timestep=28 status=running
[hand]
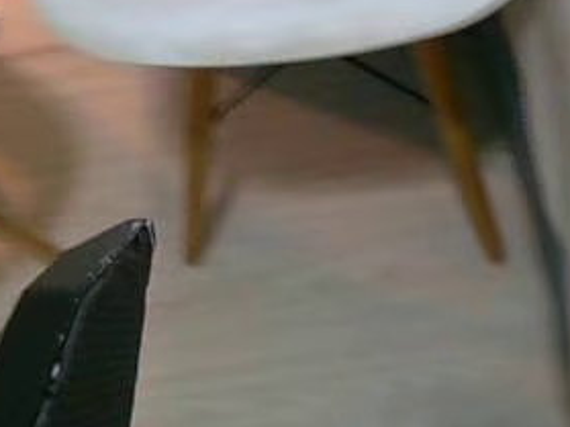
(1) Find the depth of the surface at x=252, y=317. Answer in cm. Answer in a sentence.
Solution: From the lens, the surface at x=252, y=317 is about 91.0 cm away.
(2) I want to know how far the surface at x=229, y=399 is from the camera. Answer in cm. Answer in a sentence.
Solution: The estimated depth of the surface at x=229, y=399 from the camera is 87.2 cm.
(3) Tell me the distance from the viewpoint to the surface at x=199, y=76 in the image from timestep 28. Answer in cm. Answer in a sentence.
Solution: The surface at x=199, y=76 in the image from timestep 28 appears at a camera distance of 79.3 cm.
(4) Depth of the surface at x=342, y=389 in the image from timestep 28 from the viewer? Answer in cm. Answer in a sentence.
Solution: The surface at x=342, y=389 in the image from timestep 28 has a depth from the camera of 85.7 cm.
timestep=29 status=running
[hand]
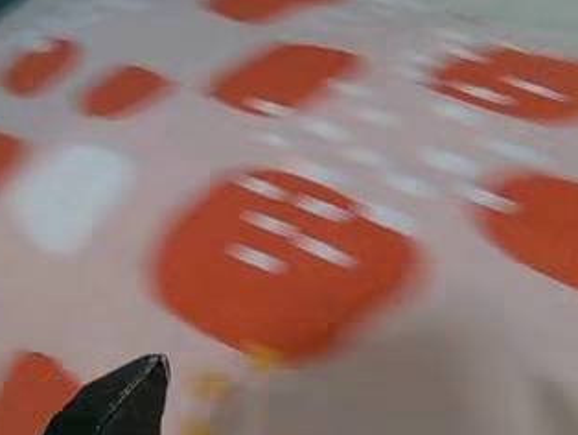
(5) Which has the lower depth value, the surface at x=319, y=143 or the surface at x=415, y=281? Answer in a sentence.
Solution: Of the two, the surface at x=319, y=143 and the surface at x=415, y=281, the one nearest the camera is the surface at x=415, y=281.
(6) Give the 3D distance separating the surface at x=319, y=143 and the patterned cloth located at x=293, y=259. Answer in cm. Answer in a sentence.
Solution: The estimated distance from the patterned cloth located at x=293, y=259 to the surface at x=319, y=143 is 5.3 cm.
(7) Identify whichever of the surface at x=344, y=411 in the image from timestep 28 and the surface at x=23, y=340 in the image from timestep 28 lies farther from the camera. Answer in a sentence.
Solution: Looking at the surface at x=344, y=411 in the image from timestep 28 and the surface at x=23, y=340 in the image from timestep 28, the one further back is the surface at x=344, y=411 in the image from timestep 28.
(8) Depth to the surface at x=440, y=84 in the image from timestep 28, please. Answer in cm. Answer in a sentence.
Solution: From where the picture was taken, the surface at x=440, y=84 in the image from timestep 28 is about 76.4 cm away.
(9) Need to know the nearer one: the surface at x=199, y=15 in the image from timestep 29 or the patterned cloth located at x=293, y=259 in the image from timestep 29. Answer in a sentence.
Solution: Of the surface at x=199, y=15 in the image from timestep 29 and the patterned cloth located at x=293, y=259 in the image from timestep 29, nearest the camera position is the patterned cloth located at x=293, y=259 in the image from timestep 29.
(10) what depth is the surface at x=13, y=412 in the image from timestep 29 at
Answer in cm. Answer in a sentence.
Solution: In camera coordinates, the surface at x=13, y=412 in the image from timestep 29 has a depth of 22.3 cm.
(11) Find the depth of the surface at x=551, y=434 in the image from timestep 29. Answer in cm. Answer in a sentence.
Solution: Seen from the camera, the surface at x=551, y=434 in the image from timestep 29 lies at a depth of 13.9 cm.
